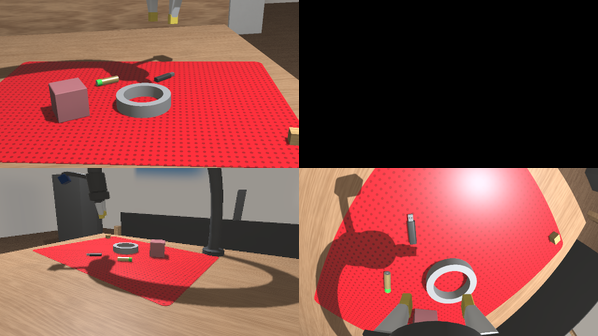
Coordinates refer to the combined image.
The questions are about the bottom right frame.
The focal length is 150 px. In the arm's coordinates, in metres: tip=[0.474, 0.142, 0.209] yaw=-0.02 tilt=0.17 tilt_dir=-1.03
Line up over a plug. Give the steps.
Plug: at (412, 230)
Spot straight below the gripper: (431, 244)
Offset right in the picture ≈ -0.032 m
Offset up in the picture ≈ 0.032 m
Picture right, in the arm's axes = (cos(yaw), sin(yaw)) = (cos(-0.02), sin(-0.02)) = (1.000, -0.020)
Picture up, in the arm's axes = (-sin(yaw), cos(yaw)) = (0.020, 1.000)
Move = offset right · picture right + offset up · picture up = -0.032 · (1.000, -0.020) + 0.032 · (0.020, 1.000) = (-0.031, 0.033) m
Target = tip + move = (0.474, 0.142) + (-0.031, 0.033) = (0.443, 0.175) m
Length of the move = √((-0.031)² + 0.033²) = 0.045 m
Already lined up (within 0.02 m)? 0.045 ≥ 0.02, so no
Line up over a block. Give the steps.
Block: at (555, 237)
Spot straight below the gripper: (431, 244)
Offset right in the picture ≈ 0.288 m
Offset up in the picture ≈ 0.022 m
Picture right, in the arm's axes = (cos(yaw), sin(yaw)) = (cos(-0.02), sin(-0.02)) = (1.000, -0.020)
Picture up, in the arm's axes = (-sin(yaw), cos(yaw)) = (0.020, 1.000)
Move = offset right · picture right + offset up · picture up = 0.288 · (1.000, -0.020) + 0.022 · (0.020, 1.000) = (0.288, 0.016) m
Target = tip + move = (0.474, 0.142) + (0.288, 0.016) = (0.762, 0.158) m
Length of the move = √(0.288² + 0.016²) = 0.288 m
Already lined up (within 0.02 m)? 0.288 ≥ 0.02, so no
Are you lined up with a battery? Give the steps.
Battery: at (387, 281)
Spot straight below the gripper: (431, 244)
Offset right in the picture ≈ -0.092 m
Offset up in the picture ≈ -0.074 m
Picture right, in the arm's axes = (cos(yaw), sin(yaw)) = (cos(-0.02), sin(-0.02)) = (1.000, -0.020)
Picture up, in the arm's axes = (-sin(yaw), cos(yaw)) = (0.020, 1.000)
Move = offset right · picture right + offset up · picture up = -0.092 · (1.000, -0.020) + (-0.074) · (0.020, 1.000) = (-0.093, -0.072) m
Target = tip + move = (0.474, 0.142) + (-0.093, -0.072) = (0.381, 0.070) m
Length of the move = √((-0.093)² + (-0.072)²) = 0.118 m
Lined up (within 0.02 m)? 0.118 ≥ 0.02, so no
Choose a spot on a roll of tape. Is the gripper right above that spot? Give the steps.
Roll of tape: at (445, 268)
Spot straight below the gripper: (431, 244)
Offset right in the picture ≈ 0.026 m
Offset up in the picture ≈ -0.038 m
Picture right, in the arm's axes = (cos(yaw), sin(yaw)) = (cos(-0.02), sin(-0.02)) = (1.000, -0.020)
Picture up, in the arm's axes = (-sin(yaw), cos(yaw)) = (0.020, 1.000)
Move = offset right · picture right + offset up · picture up = 0.026 · (1.000, -0.020) + (-0.038) · (0.020, 1.000) = (0.025, -0.039) m
Target = tip + move = (0.474, 0.142) + (0.025, -0.039) = (0.499, 0.103) m
Length of the move = √(0.025² + (-0.039)²) = 0.046 m
Lined up (within 0.02 m)? 0.046 ≥ 0.02, so no
